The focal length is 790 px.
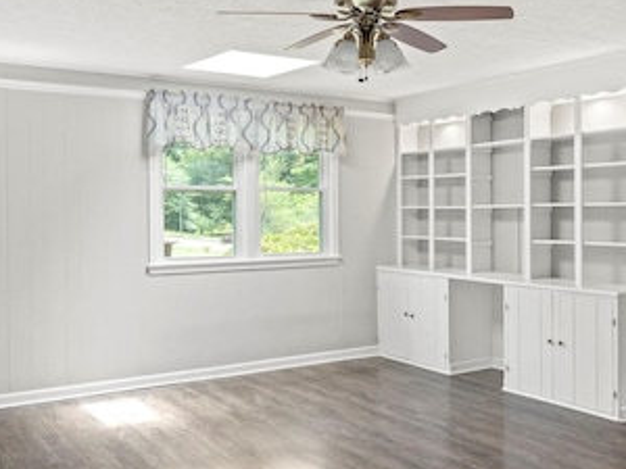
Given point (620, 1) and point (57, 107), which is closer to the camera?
point (620, 1)

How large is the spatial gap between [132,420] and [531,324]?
9.87ft

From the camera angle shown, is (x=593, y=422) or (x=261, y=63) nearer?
(x=593, y=422)

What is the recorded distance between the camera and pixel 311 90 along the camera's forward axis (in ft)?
23.5

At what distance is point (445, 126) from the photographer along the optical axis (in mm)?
7279

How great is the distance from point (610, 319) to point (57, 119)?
4.35 meters

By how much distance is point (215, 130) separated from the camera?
6846 mm

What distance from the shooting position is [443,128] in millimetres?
7298

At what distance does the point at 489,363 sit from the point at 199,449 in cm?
331

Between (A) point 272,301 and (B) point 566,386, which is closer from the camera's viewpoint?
(B) point 566,386

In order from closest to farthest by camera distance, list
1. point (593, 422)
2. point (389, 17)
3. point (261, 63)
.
point (389, 17), point (593, 422), point (261, 63)

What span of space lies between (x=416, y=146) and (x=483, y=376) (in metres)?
2.30

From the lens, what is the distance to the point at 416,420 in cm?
532

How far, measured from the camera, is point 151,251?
6.63 meters

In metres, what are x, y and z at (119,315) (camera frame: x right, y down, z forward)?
(-1.55, 0.67, 6.50)

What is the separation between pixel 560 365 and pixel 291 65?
3.02 m

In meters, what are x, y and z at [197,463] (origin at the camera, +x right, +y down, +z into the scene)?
(-0.66, 1.32, 4.51)

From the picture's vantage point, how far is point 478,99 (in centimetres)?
676

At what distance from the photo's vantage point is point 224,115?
22.7 ft

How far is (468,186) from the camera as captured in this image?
22.4ft

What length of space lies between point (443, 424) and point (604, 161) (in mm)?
2377

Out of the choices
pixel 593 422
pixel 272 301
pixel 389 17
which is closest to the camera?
pixel 389 17

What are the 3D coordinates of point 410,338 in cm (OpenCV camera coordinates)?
(91, 98, 726)
